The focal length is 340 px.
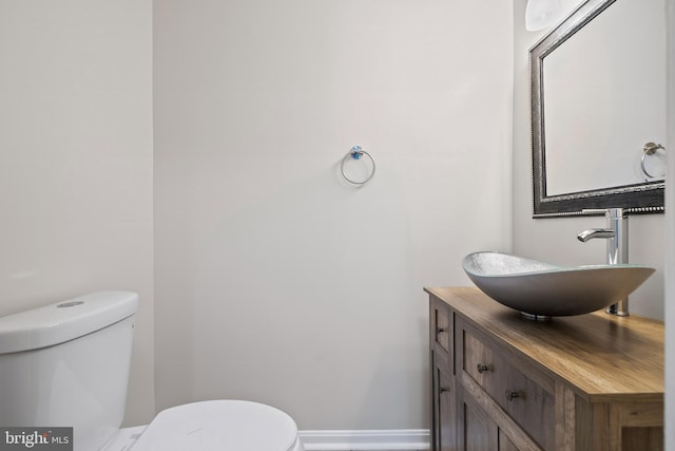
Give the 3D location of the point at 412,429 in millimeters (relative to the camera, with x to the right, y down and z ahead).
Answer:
(347, 938, 1565)

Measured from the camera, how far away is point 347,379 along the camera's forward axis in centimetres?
157

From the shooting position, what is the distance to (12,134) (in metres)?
0.92

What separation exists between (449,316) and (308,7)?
1.45 metres

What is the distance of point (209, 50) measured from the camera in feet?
5.11

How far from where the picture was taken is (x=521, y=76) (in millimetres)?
1504

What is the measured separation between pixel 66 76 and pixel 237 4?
2.68 feet

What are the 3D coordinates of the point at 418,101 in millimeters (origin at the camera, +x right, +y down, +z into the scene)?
(371, -567, 1561)

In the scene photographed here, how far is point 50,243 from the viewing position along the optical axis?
1.03 meters

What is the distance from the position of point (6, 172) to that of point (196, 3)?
1.12 m

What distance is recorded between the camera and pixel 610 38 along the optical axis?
0.99 m

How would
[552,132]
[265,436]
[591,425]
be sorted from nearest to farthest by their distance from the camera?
[591,425]
[265,436]
[552,132]

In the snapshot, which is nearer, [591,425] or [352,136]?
[591,425]

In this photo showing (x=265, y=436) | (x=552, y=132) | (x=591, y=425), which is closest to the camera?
(x=591, y=425)

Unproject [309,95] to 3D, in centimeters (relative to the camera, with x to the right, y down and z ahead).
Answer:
(-13, -60, 156)

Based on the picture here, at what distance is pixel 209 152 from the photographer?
5.14ft

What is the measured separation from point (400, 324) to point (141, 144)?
141cm

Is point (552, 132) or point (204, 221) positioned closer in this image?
point (552, 132)

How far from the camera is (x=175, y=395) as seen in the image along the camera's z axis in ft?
5.14

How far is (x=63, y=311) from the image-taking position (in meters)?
0.88

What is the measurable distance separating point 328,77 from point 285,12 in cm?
36

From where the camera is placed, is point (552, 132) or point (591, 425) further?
point (552, 132)

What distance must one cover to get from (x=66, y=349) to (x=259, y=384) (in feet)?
2.95
